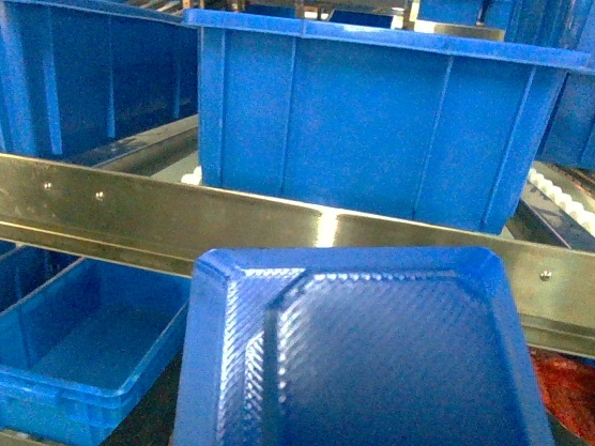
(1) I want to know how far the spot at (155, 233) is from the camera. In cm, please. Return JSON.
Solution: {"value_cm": 42.2}
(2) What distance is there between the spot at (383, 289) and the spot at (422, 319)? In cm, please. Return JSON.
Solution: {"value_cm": 0.8}
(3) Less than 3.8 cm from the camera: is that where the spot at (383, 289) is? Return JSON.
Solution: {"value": false}
